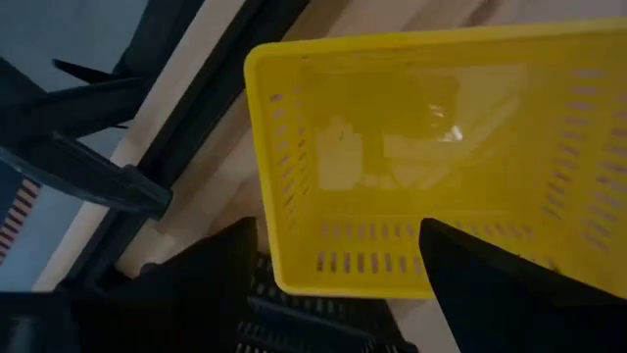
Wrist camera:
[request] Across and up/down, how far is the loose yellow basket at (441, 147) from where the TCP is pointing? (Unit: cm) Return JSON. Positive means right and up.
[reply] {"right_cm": 5.7, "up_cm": 1.4}
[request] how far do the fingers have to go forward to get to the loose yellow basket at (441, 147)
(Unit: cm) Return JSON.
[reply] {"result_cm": 6.9}
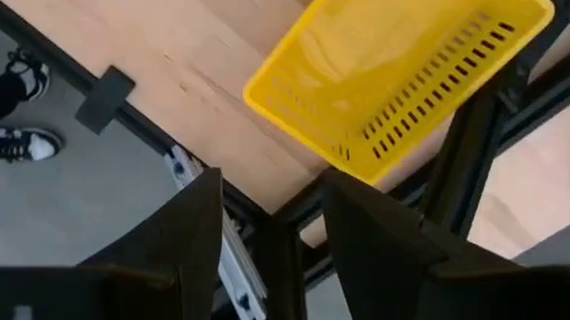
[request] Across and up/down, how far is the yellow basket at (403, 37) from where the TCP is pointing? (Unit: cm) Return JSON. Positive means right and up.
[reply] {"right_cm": 10.8, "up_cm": 0.7}
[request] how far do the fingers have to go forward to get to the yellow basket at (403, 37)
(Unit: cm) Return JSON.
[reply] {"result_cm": 19.3}
